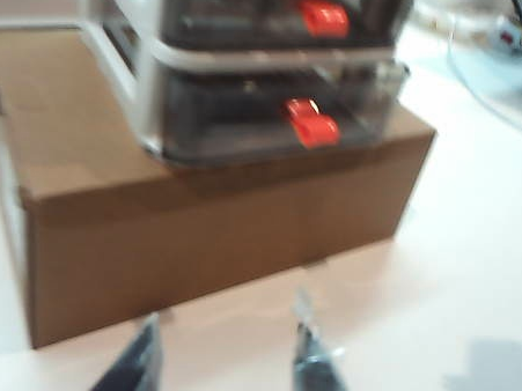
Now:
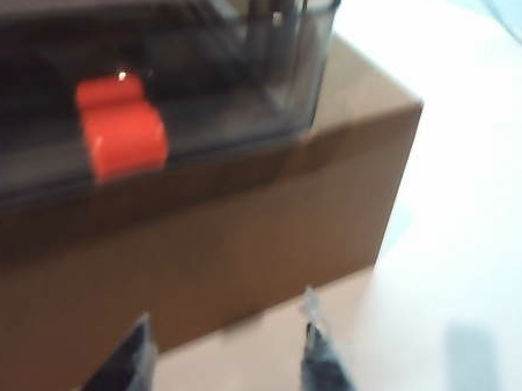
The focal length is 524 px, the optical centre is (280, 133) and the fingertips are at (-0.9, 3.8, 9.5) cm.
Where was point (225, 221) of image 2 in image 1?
[325, 189]
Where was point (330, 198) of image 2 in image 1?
[378, 184]
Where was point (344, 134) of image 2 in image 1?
[393, 145]
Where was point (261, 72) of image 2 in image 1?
[350, 107]
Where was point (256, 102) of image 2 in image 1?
[352, 122]
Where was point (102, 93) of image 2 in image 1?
[300, 110]
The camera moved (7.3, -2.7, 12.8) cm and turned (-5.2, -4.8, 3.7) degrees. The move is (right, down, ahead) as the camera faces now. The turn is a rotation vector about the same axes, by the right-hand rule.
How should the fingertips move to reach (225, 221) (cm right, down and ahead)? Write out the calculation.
In image 1: (325, 189)
Lens distortion: small
Corrected for the turn = (325, 189) rotated by (5.2, 4.8, -3.7) degrees = (371, 137)
Shift in x = 371 - 225 = 146 px
Pixels from centre = 371 - 280 = 91 px
Depth = (focal length * move right - pixels from centre * move ahead) / shift = (524 * 7.3 - 91 * 12.8) / 146 = (3825.2 - 1164.8) / 146 = 2660.4 / 146 = 18.2 cm
Right of the camera = (x - centre x) * depth / focal length = (225 - 280) * 18.2 / 524 = -1.9 cm
Down from the camera = (y - centre y) * depth / focal length = (221 - 133) * 18.2 / 524 = 3.1 cm
Offset = (right, down, depth) - fingertips = (-1.9, 3.1, 18.2) - (-0.9, 3.8, 9.5) = (-1.0, -0.7, 8.7) cm
Is that point where the fingertips would close? no
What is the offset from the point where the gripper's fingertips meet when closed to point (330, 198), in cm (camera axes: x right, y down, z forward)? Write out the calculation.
In image 1: (378, 184)
Lens distortion: small
Corrected for the turn = (378, 184) rotated by (5.2, 4.8, -3.7) degrees = (425, 129)
Shift in x = 425 - 330 = 95 px
Pixels from centre = 425 - 280 = 145 px
Depth = (focal length * move right - pixels from centre * move ahead) / shift = (524 * 7.3 - 145 * 12.8) / 95 = (3825.2 - 1856) / 95 = 1969.2 / 95 = 20.7 cm
Right of the camera = (x - centre x) * depth / focal length = (330 - 280) * 20.7 / 524 = 2.0 cm
Down from the camera = (y - centre y) * depth / focal length = (198 - 133) * 20.7 / 524 = 2.6 cm
Offset = (right, down, depth) - fingertips = (2.0, 2.6, 20.7) - (-0.9, 3.8, 9.5) = (2.9, -1.2, 11.2) cm
Is that point where the fingertips would close? no
